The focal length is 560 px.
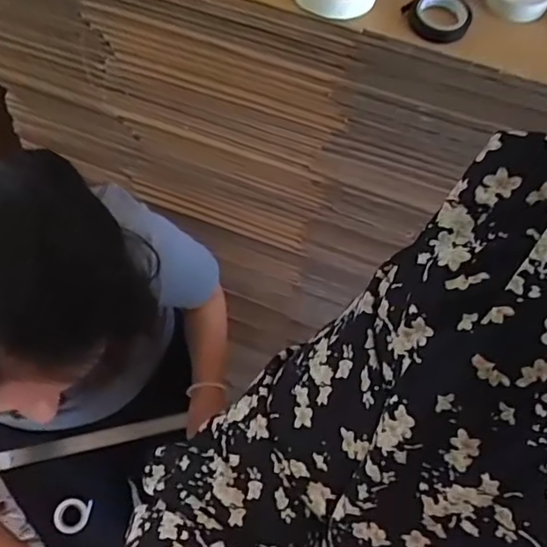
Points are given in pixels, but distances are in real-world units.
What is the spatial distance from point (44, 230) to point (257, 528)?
23.2 cm

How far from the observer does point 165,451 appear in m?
0.339

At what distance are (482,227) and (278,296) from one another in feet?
2.564

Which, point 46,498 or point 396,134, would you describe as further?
point 46,498

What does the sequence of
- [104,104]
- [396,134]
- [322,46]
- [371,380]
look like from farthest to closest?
[104,104] > [396,134] > [322,46] > [371,380]

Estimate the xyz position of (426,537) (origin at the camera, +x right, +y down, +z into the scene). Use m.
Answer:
(0.071, 0.122, 0.259)

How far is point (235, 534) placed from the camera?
0.956ft

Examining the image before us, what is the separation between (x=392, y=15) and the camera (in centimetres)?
48.1

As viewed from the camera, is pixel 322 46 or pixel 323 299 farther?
pixel 323 299

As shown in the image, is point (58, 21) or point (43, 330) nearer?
point (43, 330)

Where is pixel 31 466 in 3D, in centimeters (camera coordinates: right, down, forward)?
(-38.5, 30.6, 87.1)

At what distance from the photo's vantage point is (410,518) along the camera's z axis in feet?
0.842

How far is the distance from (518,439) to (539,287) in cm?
6.1

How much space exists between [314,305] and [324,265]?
0.549 feet

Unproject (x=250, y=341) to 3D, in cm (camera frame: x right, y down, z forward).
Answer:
(-5.2, 15.3, 125.2)

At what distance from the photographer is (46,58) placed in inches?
26.17

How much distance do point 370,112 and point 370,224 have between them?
7.15 inches

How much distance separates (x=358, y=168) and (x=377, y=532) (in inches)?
17.18

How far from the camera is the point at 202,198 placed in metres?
0.815

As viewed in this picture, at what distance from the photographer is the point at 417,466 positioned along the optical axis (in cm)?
24.1

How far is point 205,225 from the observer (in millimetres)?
873

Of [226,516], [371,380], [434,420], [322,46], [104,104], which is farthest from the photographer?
[104,104]

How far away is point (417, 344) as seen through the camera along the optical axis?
0.235 meters
